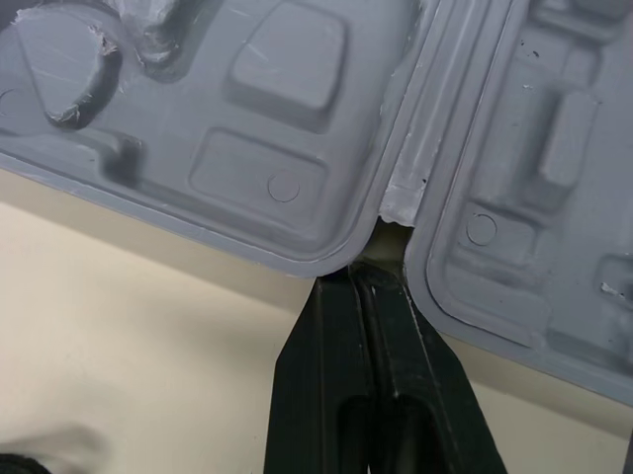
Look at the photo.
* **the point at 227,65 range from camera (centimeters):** 10.1
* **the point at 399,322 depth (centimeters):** 6.6
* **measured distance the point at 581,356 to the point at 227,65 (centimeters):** 11.1
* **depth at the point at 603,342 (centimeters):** 8.9
